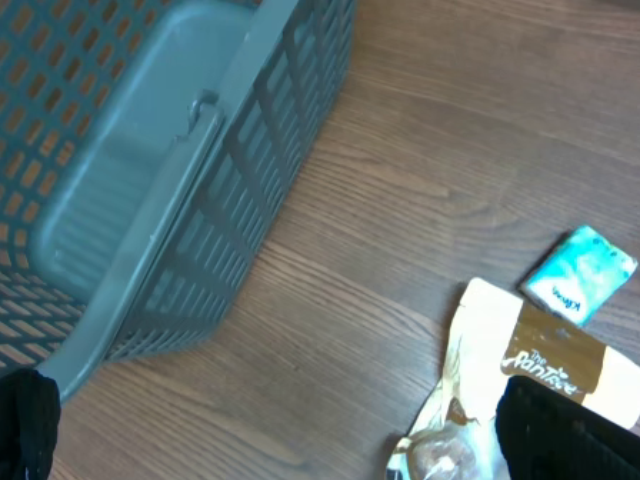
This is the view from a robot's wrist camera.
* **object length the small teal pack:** 7.6 cm
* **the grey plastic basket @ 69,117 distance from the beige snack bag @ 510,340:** 45.6 cm
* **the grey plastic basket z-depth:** 47.3 cm
